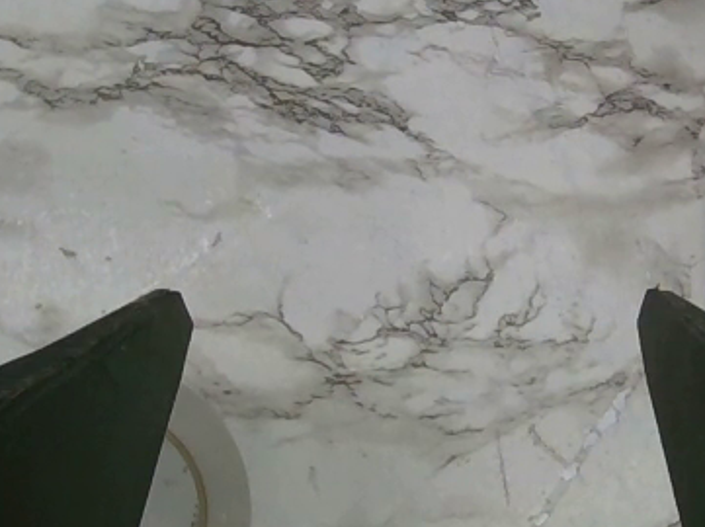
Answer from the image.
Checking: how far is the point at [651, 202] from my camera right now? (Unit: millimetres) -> 365 mm
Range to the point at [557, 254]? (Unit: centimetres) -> 35.2 cm
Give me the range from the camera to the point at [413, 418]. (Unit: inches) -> 13.1 in
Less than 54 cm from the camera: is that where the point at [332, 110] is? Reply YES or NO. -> YES
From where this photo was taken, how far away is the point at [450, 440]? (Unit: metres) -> 0.334 m
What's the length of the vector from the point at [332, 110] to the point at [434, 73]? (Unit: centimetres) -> 5.2 cm
